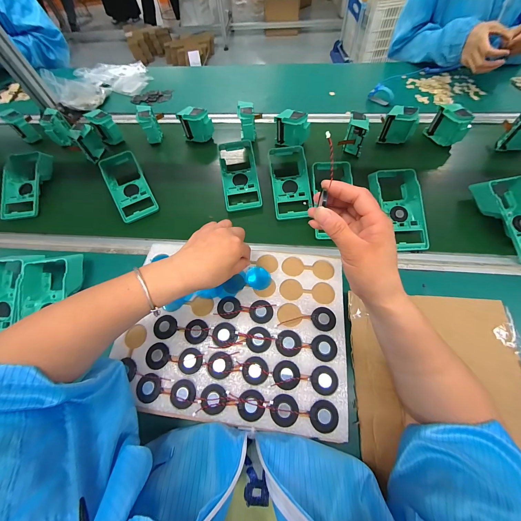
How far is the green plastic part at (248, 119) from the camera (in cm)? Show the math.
Endpoints: (245, 102), (247, 140)
True size ≈ 10.0 cm
Size in pixels = sqrt((247 - 245)^2 + (140 - 102)^2) = 38 px
Focal length ≈ 240 px
Depth = focal length * true size / size in pixels = 240 * 10.0 / 38 = 63.2 cm
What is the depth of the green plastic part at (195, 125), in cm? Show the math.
Endpoints: (181, 124), (213, 124)
True size ≈ 8.7 cm
Size in pixels = 213 - 181 = 32 px
Depth = focal length * true size / size in pixels = 240 * 8.7 / 32 = 65.2 cm
